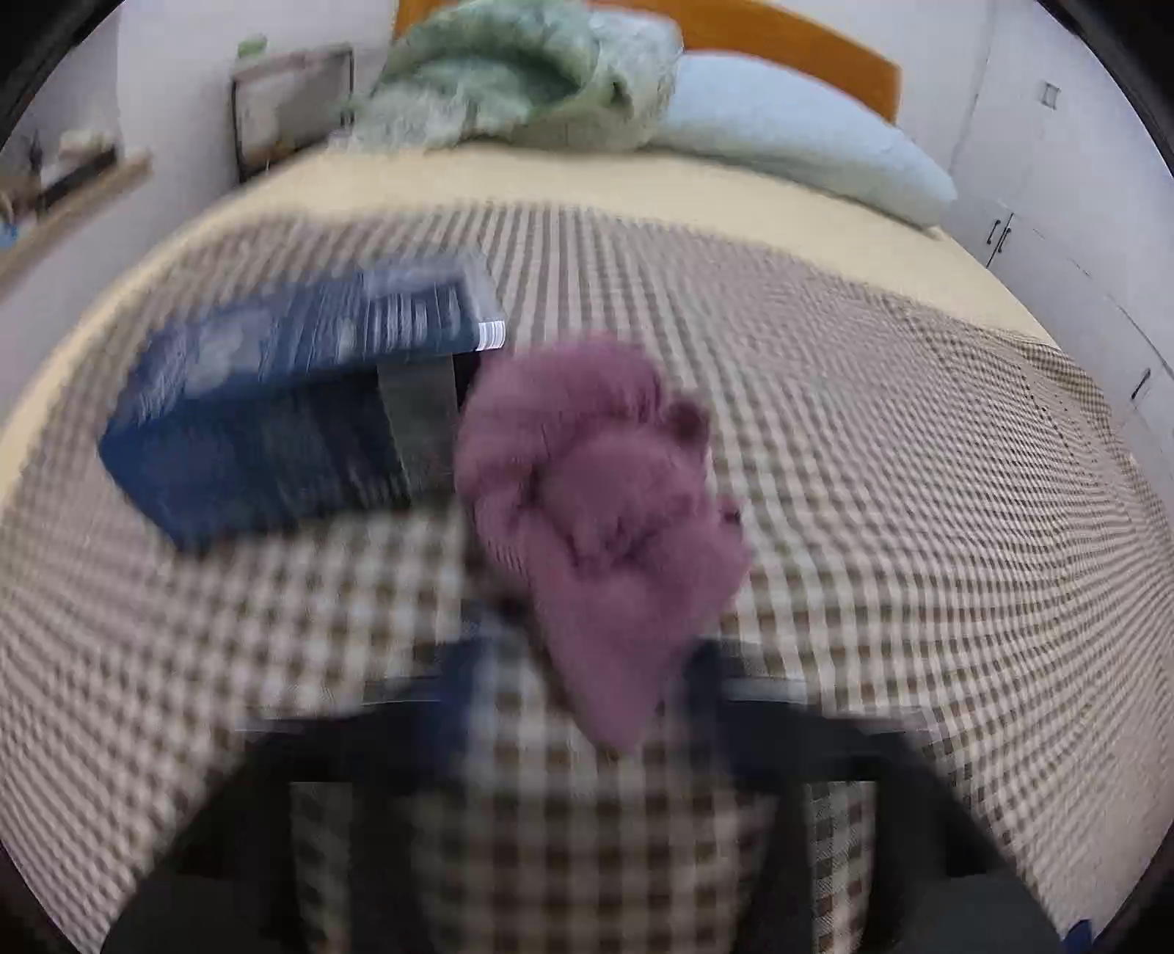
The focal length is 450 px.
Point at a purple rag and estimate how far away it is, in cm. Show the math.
Location: (588, 514)
Edges: (520, 350), (688, 650)
Size in pixels = √((688 − 520)² + (650 − 350)²) = 344 px
Physical size ≈ 7.5 cm
Depth = focal length × physical size ÷ size in pixels = 450 × 7.5 ÷ 344 = 9.8 cm
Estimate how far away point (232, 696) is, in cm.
9.6
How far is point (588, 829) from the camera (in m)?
0.094
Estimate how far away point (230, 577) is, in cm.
11.8
